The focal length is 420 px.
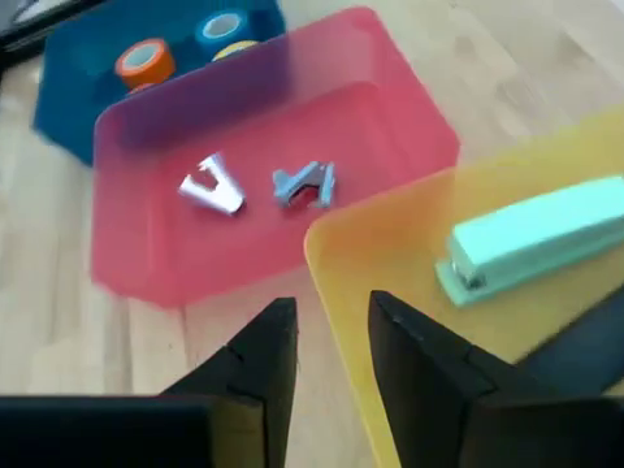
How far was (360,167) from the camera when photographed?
0.35 meters

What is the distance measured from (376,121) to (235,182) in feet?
0.44

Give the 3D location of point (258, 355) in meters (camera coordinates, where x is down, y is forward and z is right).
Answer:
(0.020, 0.069, -0.009)

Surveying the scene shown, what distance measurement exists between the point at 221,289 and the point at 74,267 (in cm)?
15.5

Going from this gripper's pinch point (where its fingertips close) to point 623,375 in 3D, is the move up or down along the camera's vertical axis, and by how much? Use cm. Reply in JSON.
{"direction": "down", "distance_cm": 4.6}

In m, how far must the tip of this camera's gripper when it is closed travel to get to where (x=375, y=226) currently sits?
0.16

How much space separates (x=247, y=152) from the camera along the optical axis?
389 millimetres

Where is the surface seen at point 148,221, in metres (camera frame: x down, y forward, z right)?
(-0.011, 0.364, -0.144)

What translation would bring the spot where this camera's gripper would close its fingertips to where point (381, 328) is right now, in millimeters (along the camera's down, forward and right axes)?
(1, -17, 10)

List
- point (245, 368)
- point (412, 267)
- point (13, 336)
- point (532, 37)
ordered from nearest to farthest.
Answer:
point (245, 368), point (412, 267), point (13, 336), point (532, 37)

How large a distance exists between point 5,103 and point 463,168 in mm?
596

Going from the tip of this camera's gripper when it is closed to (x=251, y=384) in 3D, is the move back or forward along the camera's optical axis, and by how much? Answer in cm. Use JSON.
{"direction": "back", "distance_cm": 4.9}

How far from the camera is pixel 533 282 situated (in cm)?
27.1

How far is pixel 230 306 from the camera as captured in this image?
312mm

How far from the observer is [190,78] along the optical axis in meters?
0.35

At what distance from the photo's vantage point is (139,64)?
463 millimetres

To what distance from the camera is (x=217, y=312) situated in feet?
1.02

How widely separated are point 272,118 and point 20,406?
1.277 feet

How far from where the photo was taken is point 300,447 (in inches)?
9.99

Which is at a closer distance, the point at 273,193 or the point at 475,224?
the point at 475,224

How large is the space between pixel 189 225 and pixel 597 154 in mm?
301

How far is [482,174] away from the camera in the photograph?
0.830 ft

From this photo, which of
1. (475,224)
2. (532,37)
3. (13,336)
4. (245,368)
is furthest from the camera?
(532,37)

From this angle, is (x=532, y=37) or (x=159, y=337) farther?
(x=532, y=37)

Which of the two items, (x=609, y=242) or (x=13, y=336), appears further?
(x=13, y=336)

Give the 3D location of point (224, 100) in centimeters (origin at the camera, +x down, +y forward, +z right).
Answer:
(-12.1, 38.1, -8.1)

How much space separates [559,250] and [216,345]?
0.23 metres
